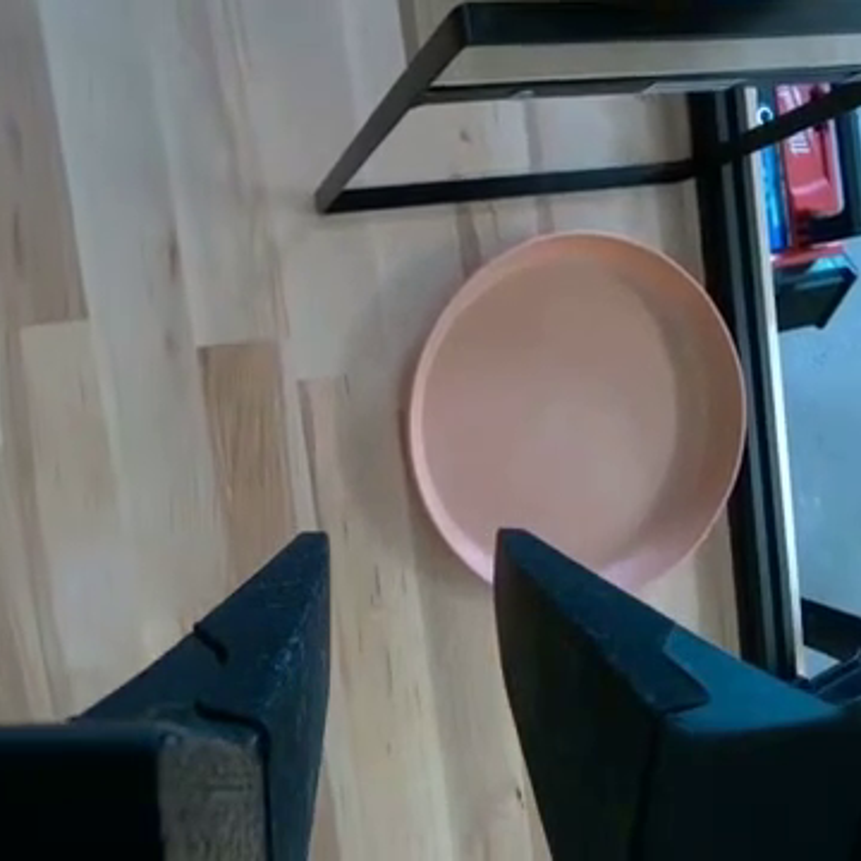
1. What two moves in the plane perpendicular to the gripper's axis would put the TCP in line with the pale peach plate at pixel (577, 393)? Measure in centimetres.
11.1cm to the right, 6.7cm down
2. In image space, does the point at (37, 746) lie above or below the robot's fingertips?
below
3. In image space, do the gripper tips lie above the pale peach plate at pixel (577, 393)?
no
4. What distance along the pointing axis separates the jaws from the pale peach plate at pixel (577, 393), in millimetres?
~291mm
